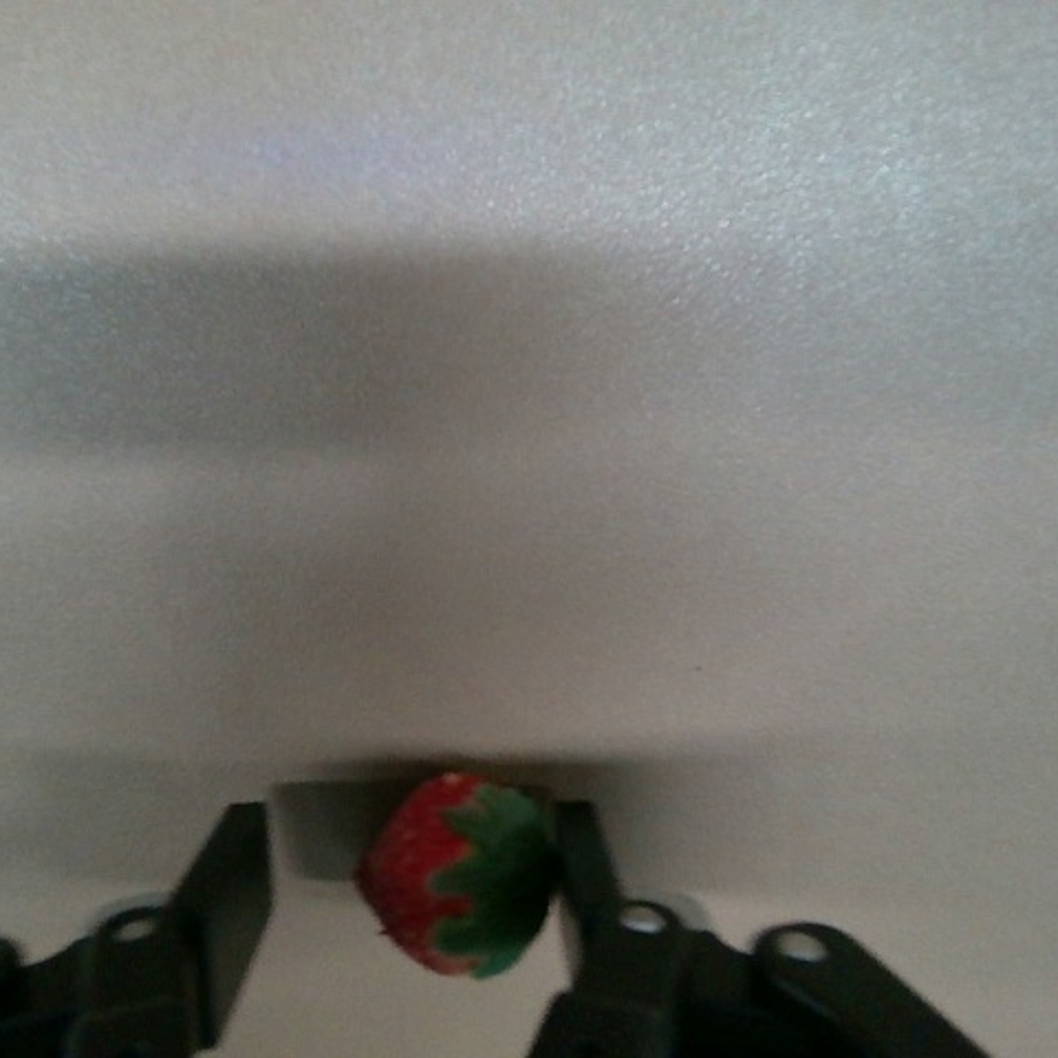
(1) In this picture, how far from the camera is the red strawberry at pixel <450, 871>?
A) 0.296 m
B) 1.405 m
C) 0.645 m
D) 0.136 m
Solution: D) 0.136 m
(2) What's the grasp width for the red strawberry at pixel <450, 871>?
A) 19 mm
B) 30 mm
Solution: B) 30 mm
